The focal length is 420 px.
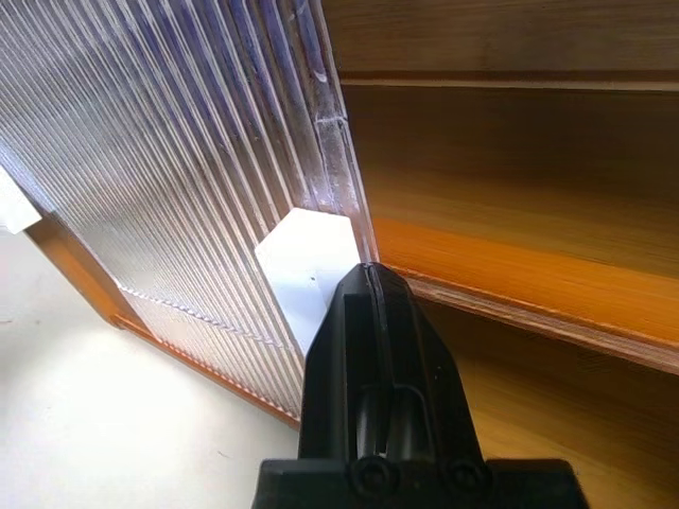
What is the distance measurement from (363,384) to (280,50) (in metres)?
0.08

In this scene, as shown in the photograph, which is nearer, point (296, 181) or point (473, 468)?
point (473, 468)

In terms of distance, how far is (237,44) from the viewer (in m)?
0.11

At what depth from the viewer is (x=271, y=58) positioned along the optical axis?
103 mm

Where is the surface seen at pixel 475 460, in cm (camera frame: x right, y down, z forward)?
(2.1, 3.1, 6.1)

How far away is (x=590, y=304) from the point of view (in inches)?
9.03

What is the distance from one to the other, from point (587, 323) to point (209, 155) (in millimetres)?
219

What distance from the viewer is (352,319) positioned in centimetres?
8.4

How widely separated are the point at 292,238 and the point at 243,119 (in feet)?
0.12

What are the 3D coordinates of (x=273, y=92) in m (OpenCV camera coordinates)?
(-0.016, -0.042, 0.109)

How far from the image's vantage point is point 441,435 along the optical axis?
67mm

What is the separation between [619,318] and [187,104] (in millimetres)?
237

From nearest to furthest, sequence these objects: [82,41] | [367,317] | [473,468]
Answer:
[473,468] → [367,317] → [82,41]

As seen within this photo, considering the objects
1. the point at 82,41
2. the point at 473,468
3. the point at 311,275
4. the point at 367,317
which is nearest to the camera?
the point at 473,468

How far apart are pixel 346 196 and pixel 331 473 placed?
0.221 ft

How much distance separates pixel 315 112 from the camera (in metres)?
0.10

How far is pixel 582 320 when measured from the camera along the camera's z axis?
0.23m

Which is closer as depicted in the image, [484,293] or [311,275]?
[311,275]

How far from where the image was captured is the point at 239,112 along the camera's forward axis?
0.12 m

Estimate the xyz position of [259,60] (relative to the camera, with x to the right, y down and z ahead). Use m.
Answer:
(-0.019, -0.049, 0.106)

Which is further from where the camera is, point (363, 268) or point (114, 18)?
point (114, 18)

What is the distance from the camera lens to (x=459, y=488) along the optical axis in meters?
0.06

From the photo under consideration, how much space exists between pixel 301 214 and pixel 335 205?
0.01m
